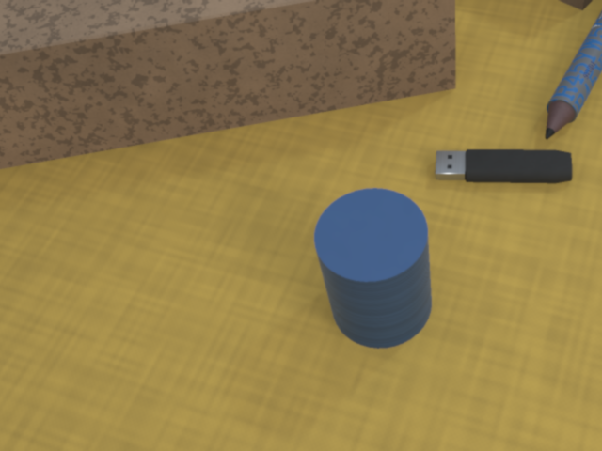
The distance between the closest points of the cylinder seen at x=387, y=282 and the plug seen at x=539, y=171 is 41 mm.
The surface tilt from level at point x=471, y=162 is 1 deg.
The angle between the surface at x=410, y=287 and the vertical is 0 deg.
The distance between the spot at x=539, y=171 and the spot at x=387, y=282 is 97 mm.
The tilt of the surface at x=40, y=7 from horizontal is 0 deg.
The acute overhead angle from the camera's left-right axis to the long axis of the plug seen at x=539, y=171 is 8 deg.
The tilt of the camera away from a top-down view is 37 deg.
